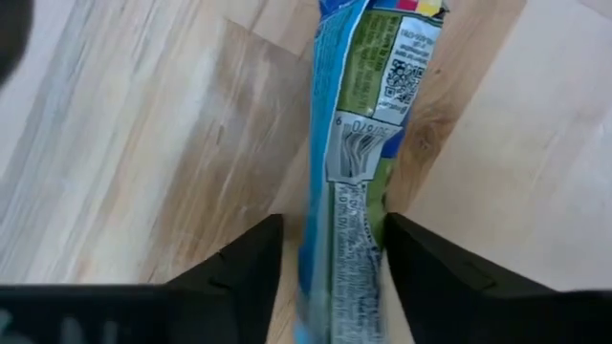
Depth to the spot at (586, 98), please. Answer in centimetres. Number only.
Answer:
10.7
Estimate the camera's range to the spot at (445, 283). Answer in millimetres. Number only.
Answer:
68
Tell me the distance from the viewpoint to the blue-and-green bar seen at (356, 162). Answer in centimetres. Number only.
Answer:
8.8
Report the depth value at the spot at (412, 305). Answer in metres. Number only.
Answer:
0.085
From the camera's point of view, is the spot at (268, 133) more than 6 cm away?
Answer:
yes
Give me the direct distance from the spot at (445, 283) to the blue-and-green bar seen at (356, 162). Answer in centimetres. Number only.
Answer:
3.8
